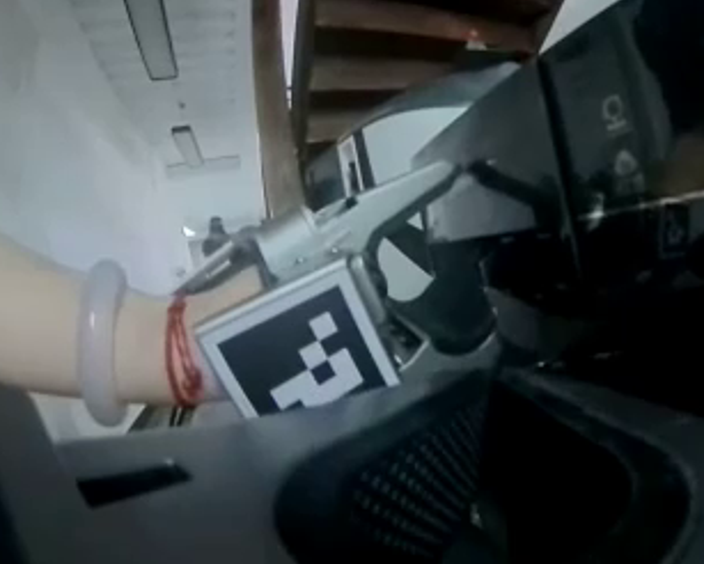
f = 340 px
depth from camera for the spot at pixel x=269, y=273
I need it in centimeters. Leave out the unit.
17.3
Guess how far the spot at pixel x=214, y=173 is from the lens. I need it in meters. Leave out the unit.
4.546
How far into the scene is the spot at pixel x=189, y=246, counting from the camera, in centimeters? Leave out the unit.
462.1
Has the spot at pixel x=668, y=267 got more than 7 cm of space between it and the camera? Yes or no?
yes
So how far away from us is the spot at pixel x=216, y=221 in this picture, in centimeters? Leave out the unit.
465.4
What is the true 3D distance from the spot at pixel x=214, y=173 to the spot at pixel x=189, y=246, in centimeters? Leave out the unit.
95.1
